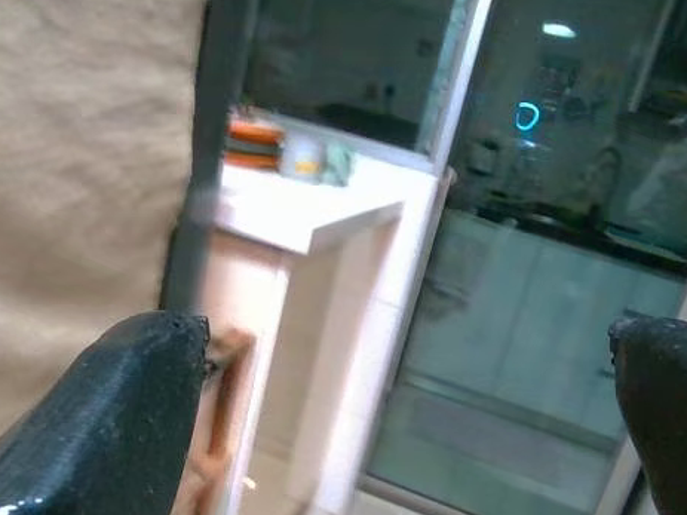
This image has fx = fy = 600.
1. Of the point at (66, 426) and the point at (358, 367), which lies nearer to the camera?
Between the point at (66, 426) and the point at (358, 367), the lens is nearest to the point at (66, 426).
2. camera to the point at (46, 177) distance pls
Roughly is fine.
Measured from the camera, the point at (46, 177) is 370 millimeters away.
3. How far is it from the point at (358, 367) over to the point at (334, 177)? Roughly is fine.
The distance from the point at (358, 367) to the point at (334, 177) is 366 millimeters.
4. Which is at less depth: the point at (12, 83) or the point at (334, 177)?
Out of the point at (12, 83) and the point at (334, 177), closest to the camera is the point at (12, 83).
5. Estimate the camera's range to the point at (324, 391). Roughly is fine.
Measured from the camera, the point at (324, 391) is 1035 millimeters away.
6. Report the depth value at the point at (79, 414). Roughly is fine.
The camera is separated from the point at (79, 414) by 65 millimeters.
